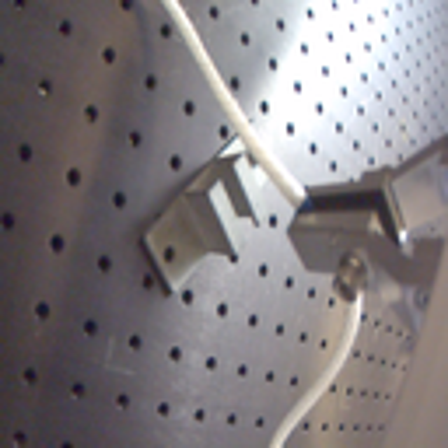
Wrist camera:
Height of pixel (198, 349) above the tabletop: 0.0 centimetres
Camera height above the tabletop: 17.4 centimetres
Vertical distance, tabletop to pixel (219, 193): 2.8 centimetres
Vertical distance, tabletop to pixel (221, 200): 2.8 centimetres
